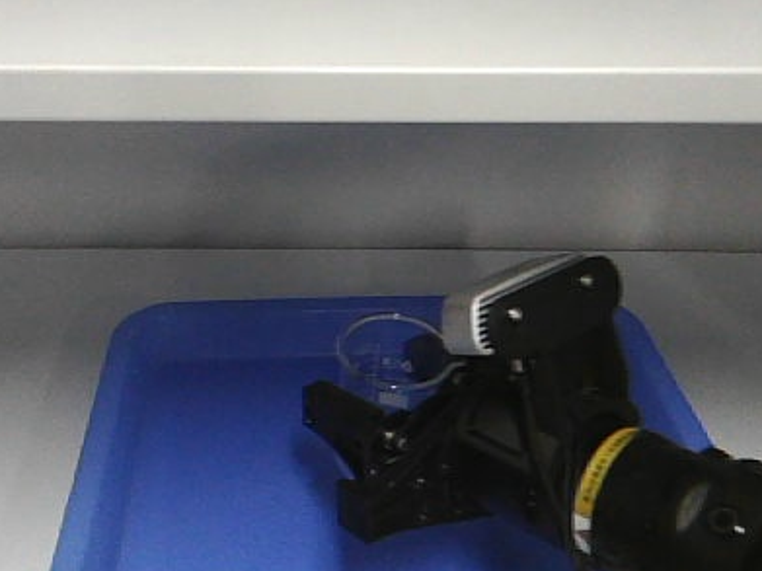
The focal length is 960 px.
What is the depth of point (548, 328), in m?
0.382
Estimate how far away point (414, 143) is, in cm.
71.9
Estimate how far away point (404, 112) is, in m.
0.313
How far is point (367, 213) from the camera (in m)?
0.746
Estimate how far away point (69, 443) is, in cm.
55.2
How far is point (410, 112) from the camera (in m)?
0.313
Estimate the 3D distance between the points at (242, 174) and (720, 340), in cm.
35.8
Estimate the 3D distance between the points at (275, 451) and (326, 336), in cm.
9.4
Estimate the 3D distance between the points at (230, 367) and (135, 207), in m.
0.186
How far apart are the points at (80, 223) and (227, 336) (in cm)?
19.5
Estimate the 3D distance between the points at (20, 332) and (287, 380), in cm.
18.9
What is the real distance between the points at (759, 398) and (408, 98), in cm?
39.8
